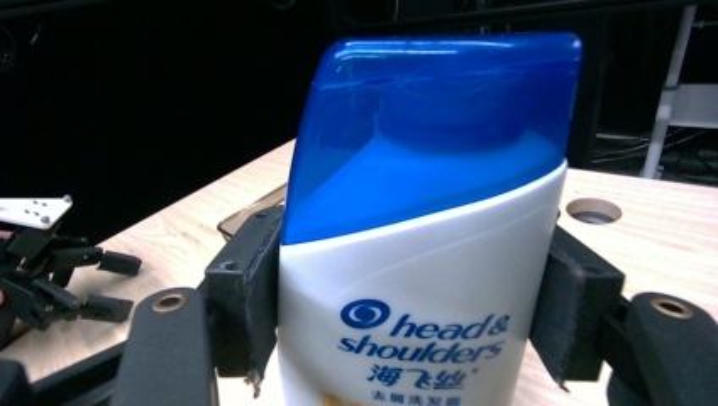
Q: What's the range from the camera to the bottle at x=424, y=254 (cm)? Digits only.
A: 6.7
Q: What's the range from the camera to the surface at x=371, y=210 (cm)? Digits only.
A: 6.7
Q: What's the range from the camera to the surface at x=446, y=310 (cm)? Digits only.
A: 7.0
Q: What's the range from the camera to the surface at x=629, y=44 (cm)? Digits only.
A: 159.8
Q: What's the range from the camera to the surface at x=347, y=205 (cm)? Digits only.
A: 6.8
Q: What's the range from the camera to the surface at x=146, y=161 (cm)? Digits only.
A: 103.2
